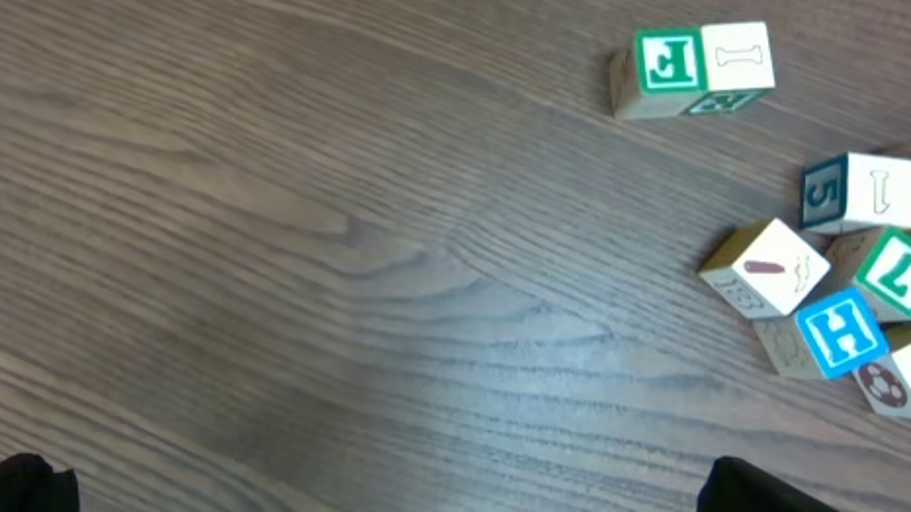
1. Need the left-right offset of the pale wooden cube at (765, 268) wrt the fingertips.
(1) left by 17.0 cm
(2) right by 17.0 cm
(2) right by 17.0 cm
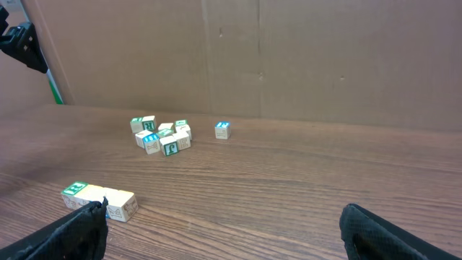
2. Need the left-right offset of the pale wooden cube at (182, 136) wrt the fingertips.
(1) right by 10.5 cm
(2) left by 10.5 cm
(2) left by 10.5 cm
